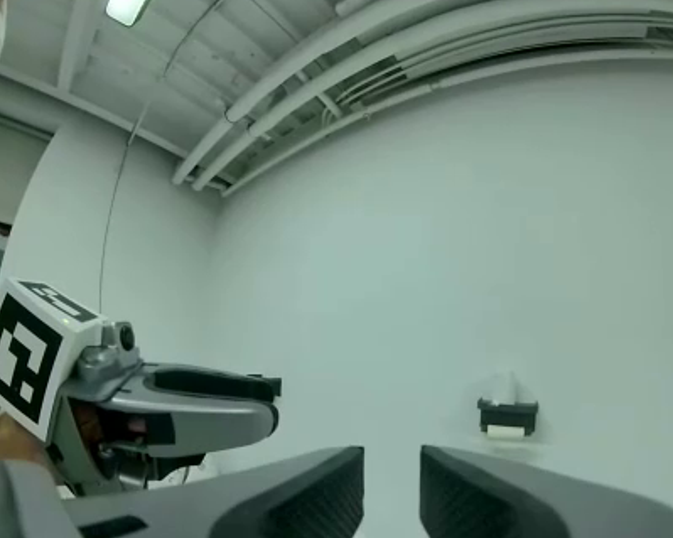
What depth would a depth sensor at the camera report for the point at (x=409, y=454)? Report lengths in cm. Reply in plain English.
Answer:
I'd estimate 67.5 centimetres.
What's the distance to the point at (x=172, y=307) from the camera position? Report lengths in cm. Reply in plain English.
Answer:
That's 179.0 centimetres.
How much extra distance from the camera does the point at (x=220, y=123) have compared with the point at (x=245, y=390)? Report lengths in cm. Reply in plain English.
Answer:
My estimate is 126.3 centimetres.
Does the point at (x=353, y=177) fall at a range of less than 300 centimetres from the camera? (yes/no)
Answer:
Yes.
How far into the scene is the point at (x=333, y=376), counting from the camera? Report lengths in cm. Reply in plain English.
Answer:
That's 97.5 centimetres.
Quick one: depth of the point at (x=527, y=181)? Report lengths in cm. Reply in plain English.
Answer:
The camera is 73.0 centimetres from the point at (x=527, y=181).
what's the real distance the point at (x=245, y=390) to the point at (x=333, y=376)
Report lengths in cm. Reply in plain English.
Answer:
84.4 centimetres or so.
